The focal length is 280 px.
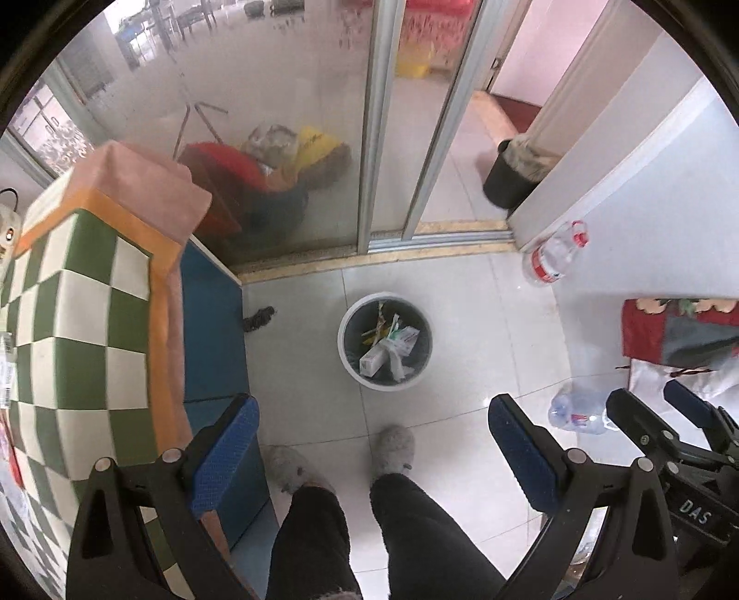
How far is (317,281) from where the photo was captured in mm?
992

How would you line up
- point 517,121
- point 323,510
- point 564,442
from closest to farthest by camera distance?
point 323,510 → point 564,442 → point 517,121

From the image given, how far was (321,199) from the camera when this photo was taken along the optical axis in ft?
2.28

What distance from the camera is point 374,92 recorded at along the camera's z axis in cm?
36.5

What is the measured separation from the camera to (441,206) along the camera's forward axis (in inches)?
43.40

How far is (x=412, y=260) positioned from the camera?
1034 millimetres

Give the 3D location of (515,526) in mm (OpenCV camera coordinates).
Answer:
(604, 886, 816)

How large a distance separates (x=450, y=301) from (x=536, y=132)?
868 millimetres

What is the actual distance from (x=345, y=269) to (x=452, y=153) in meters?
0.81

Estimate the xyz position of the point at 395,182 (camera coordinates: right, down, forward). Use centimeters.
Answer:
(6.7, -36.1, 71.1)

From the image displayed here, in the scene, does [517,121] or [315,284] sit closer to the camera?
[315,284]

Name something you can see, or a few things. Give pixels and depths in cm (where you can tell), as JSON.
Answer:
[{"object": "round white trash bin", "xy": [348, 356], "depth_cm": 70.0}, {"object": "green-and-white checkered cloth", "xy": [83, 323]}]

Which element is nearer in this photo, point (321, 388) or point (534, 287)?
point (321, 388)

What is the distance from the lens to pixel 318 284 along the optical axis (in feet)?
3.25

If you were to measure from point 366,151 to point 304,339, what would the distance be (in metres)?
0.64

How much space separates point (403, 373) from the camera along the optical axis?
0.71 metres

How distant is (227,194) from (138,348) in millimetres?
454

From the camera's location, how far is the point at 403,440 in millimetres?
843
